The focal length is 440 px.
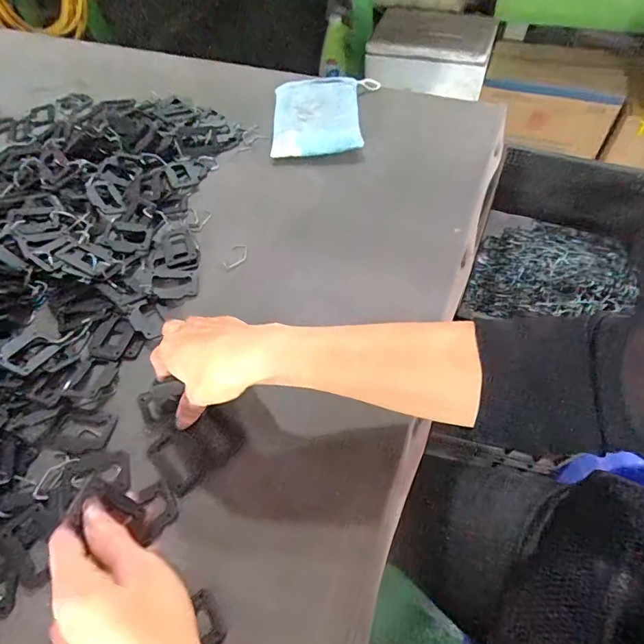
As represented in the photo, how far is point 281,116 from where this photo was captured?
61.9cm

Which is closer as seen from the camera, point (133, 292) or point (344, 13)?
point (133, 292)

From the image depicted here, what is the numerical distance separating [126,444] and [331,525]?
0.182m

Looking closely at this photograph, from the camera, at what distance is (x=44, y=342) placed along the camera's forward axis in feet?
1.377

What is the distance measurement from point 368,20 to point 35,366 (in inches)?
55.08

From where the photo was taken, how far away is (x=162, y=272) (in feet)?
1.542

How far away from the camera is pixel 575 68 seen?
1630 mm

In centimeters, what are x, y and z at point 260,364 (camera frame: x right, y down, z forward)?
(-4.2, 3.0, 30.7)

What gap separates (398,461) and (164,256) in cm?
33.0

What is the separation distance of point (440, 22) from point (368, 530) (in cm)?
191.4

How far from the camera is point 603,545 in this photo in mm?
292

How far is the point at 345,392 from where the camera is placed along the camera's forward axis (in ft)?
1.021

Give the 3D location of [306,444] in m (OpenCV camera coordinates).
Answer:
(-0.012, 0.099, 0.358)

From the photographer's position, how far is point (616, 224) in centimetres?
71.3

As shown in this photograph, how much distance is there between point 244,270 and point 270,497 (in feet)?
0.897

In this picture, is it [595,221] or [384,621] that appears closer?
[384,621]

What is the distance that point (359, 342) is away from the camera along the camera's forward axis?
301mm

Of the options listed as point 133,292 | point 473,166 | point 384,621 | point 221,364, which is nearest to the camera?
point 221,364

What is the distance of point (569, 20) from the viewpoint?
177.9 cm

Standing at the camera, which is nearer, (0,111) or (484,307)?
(484,307)

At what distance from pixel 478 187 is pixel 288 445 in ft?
1.481

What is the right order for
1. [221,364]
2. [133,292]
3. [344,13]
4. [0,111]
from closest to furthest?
[221,364], [133,292], [0,111], [344,13]

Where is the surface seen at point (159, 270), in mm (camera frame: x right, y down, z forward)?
(-173, -55, 471)
